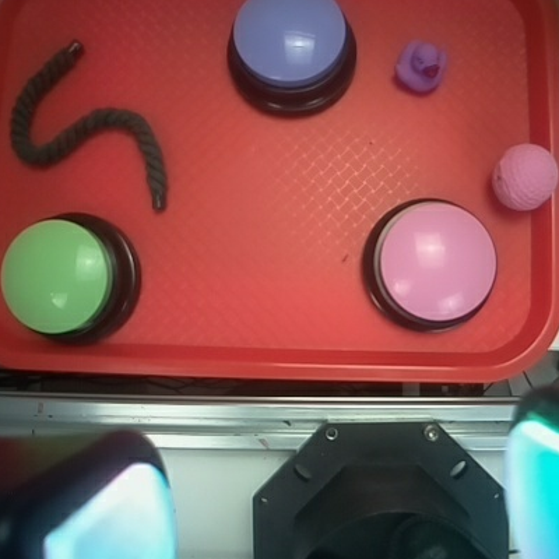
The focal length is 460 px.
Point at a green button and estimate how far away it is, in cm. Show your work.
Pixel: (57, 271)
Edges: (56, 220), (56, 333)
Span in pixels = 333 - 220 = 113 px
Actual span ~ 6.6 cm
Depth = focal length * actual span / span in pixels = 460 * 6.6 / 113 = 26.9 cm
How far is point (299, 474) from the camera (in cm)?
26.4
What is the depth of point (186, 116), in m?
0.299
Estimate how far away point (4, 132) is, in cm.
29.6
